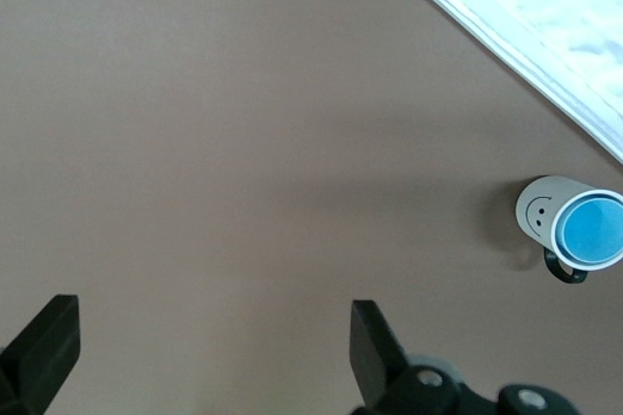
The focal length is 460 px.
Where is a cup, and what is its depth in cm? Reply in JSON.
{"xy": [573, 217], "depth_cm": 51.9}
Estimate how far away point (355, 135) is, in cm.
58.7
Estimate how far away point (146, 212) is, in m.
0.600
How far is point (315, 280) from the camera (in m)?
0.613
